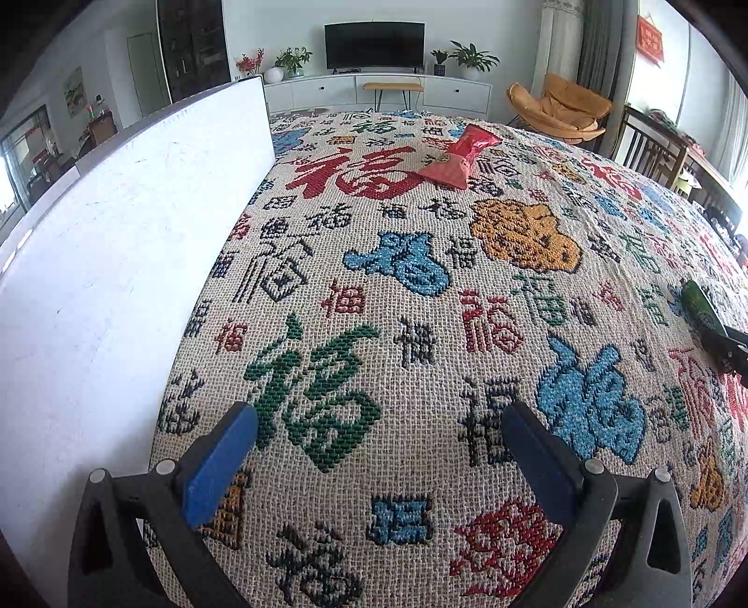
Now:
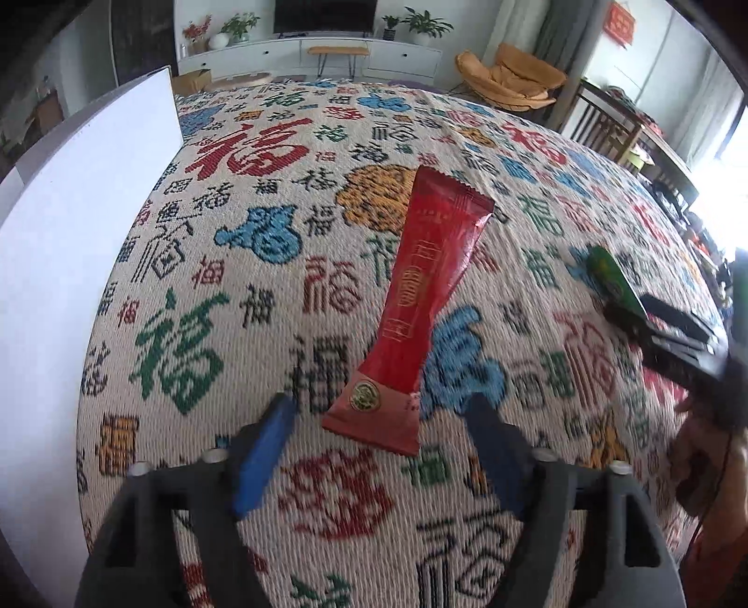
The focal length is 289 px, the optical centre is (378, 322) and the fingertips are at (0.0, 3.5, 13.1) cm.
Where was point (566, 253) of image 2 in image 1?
[666, 290]
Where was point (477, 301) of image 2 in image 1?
[615, 340]
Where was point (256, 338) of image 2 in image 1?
[421, 380]
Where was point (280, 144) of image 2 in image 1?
[390, 169]
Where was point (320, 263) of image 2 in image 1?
[475, 298]
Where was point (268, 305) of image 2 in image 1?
[428, 342]
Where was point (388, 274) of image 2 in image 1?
[540, 312]
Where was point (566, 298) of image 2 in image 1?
[674, 334]
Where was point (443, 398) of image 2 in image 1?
[603, 438]
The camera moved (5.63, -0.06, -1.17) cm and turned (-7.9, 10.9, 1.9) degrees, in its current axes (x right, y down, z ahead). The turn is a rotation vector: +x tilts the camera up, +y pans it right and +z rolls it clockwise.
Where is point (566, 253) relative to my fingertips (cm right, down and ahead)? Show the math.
In image 1: (666, 290)
Lens distortion: too large to triangulate
Estimated depth ≈ 20.9 cm
Right of the camera ≈ 16.5 cm
Down from the camera ≈ -6.1 cm
From the fingertips = (right, down, depth) − fingertips = (16.5, -6.1, 20.9) − (0.0, 3.5, 13.1) = (16.5, -9.6, 7.8) cm
Would the fingertips close on that exact spot? no
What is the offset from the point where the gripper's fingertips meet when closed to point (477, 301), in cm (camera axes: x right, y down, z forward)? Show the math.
In image 1: (615, 340)
Lens distortion: too large to triangulate
Estimated depth ≈ 16.7 cm
Right of the camera ≈ 6.0 cm
Down from the camera ≈ -1.3 cm
From the fingertips = (right, down, depth) − fingertips = (6.0, -1.3, 16.7) − (0.0, 3.5, 13.1) = (6.0, -4.8, 3.6) cm
Would the fingertips close on that exact spot? no
